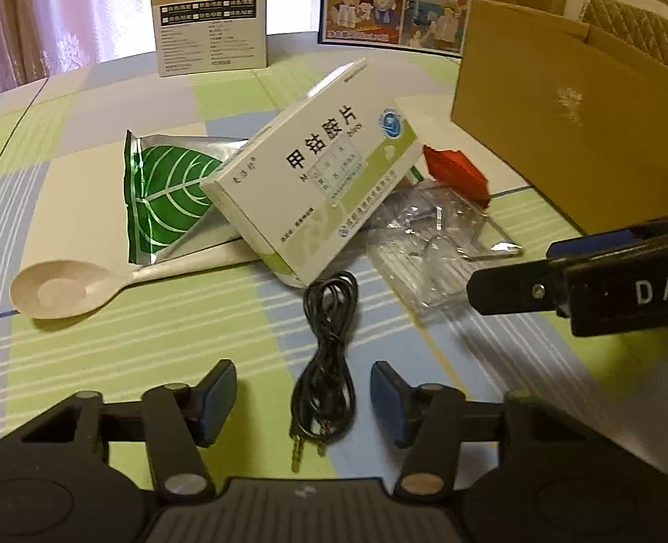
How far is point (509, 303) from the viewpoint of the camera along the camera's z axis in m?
0.135

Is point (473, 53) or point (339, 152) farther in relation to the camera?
point (473, 53)

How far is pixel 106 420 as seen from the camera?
83mm

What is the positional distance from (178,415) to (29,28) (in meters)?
1.361

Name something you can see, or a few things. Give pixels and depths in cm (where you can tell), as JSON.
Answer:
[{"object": "green leaf foil pouch", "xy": [166, 196], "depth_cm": 20.4}, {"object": "coiled black audio cable", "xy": [326, 353]}, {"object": "humidifier carton", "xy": [209, 1], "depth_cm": 34.9}, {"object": "large open cardboard box", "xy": [583, 131], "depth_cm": 23.2}, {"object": "beige spoon", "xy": [63, 289], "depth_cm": 18.6}, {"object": "clear plastic package", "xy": [437, 246]}]

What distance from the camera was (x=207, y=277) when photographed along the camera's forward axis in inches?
8.27

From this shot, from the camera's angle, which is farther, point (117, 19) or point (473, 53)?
point (117, 19)

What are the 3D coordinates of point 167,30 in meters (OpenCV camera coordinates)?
(-0.178, -0.267, 0.360)

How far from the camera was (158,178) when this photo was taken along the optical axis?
205 millimetres

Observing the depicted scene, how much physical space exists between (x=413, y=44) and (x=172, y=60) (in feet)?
1.091

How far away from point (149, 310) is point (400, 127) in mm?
173

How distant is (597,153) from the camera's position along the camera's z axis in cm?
22.8

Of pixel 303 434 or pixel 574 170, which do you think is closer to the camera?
pixel 303 434

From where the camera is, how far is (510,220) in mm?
266

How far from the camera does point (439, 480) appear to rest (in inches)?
2.44

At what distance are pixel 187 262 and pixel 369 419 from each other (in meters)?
0.125

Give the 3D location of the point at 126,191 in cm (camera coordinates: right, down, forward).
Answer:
(-11.4, -4.5, 20.1)

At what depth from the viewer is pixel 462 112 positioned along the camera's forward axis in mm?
345
